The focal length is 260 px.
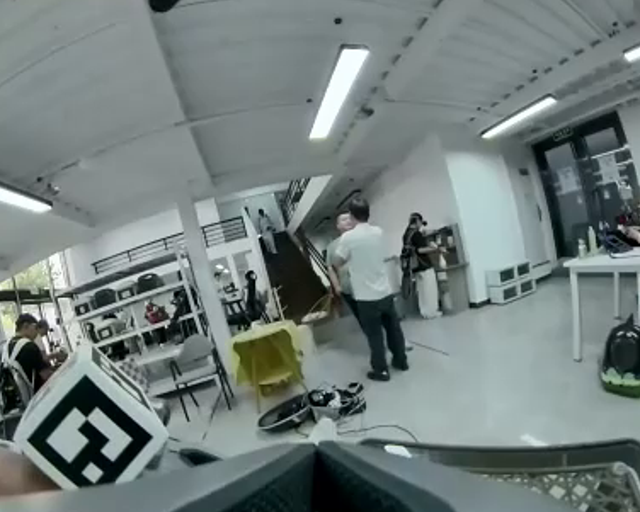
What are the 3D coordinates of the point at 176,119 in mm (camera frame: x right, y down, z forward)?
(-1245, -1264, 2088)

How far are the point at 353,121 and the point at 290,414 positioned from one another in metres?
3.485

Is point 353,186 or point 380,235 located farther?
point 353,186

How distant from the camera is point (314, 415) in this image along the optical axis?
5.465 ft

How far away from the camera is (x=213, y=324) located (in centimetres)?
342.1

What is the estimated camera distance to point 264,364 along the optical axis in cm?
226.1

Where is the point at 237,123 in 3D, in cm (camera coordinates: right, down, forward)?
(-89.5, -151.0, 277.5)

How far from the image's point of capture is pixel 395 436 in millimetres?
1299

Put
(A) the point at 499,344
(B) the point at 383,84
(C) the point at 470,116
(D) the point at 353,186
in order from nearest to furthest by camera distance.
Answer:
(A) the point at 499,344 < (B) the point at 383,84 < (C) the point at 470,116 < (D) the point at 353,186

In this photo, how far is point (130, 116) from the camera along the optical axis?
1.987 meters

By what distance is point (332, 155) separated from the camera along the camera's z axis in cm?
420.6

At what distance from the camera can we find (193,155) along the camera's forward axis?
269.1 cm

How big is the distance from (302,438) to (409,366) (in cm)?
128.4

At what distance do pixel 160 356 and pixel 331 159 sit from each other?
3.805 m

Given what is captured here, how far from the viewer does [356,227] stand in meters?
2.239

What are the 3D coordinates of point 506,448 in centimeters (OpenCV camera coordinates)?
(38.6, 36.3, 35.8)

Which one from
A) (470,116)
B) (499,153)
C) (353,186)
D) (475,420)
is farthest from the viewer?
(353,186)

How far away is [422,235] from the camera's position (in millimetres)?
3810

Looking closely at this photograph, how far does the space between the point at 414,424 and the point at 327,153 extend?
153.94 inches

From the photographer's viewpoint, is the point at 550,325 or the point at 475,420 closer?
the point at 475,420

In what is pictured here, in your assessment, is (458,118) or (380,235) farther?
(458,118)

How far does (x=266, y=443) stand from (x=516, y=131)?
5901 millimetres

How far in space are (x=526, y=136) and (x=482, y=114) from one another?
1.608 meters
